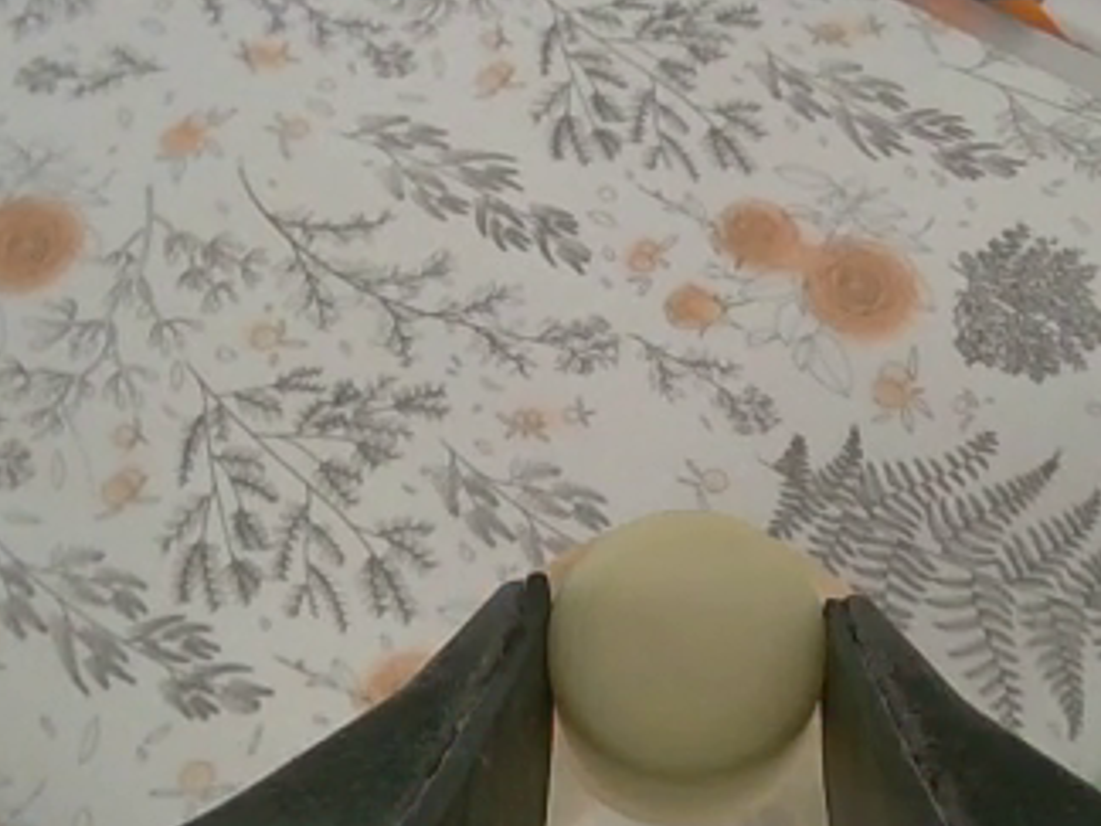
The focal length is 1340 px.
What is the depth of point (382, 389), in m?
0.445
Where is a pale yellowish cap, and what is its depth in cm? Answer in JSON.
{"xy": [681, 616], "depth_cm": 14.2}
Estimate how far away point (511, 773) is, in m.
0.111
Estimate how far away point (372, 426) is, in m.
0.439
